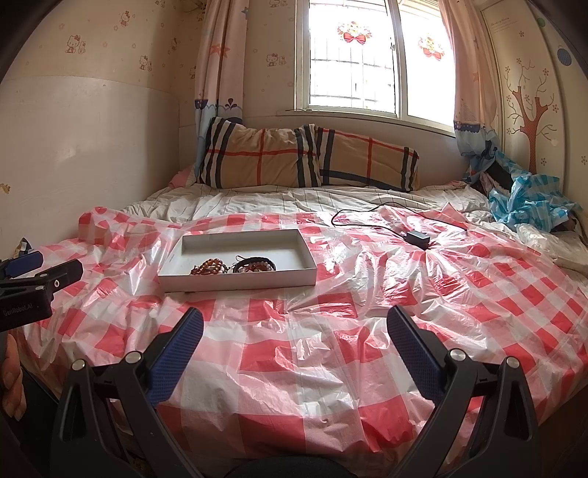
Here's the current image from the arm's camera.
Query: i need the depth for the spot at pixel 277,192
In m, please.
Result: About 1.065 metres from the camera.
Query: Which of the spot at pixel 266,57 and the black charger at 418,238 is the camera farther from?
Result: That's the spot at pixel 266,57.
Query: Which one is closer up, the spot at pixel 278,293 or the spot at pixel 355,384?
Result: That would be the spot at pixel 355,384.
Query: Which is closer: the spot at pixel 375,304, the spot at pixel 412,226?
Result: The spot at pixel 375,304, it seems.
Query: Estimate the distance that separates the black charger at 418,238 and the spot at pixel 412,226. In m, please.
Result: Roughly 0.127 metres.
